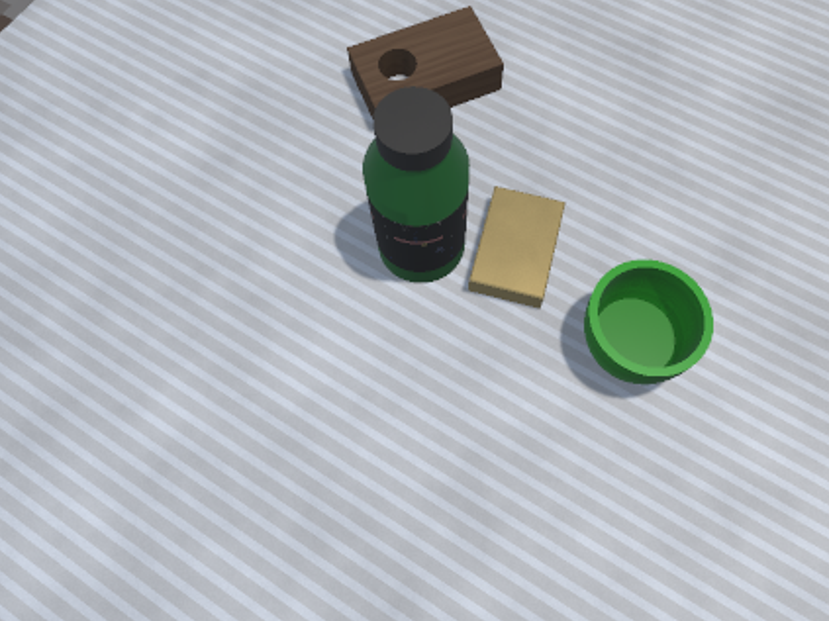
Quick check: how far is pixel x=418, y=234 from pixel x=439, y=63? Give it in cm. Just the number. 12.4
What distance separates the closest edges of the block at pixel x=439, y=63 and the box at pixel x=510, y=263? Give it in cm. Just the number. 6.2
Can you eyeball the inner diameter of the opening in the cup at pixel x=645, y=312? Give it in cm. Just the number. 4.6
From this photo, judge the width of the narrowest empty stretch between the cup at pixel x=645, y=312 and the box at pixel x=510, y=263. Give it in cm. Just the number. 2.1
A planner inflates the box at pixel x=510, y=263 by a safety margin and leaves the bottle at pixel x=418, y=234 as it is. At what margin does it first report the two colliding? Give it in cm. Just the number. 0.7
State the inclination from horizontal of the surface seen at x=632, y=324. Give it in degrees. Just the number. 0
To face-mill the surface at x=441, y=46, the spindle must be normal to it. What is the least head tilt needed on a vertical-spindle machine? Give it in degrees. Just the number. 0
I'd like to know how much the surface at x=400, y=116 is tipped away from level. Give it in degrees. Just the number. 0
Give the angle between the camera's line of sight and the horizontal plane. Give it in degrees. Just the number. 71
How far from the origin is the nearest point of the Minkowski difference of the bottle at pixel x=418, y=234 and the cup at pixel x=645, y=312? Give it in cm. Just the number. 6.6
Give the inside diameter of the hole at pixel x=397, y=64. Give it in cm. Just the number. 2.1
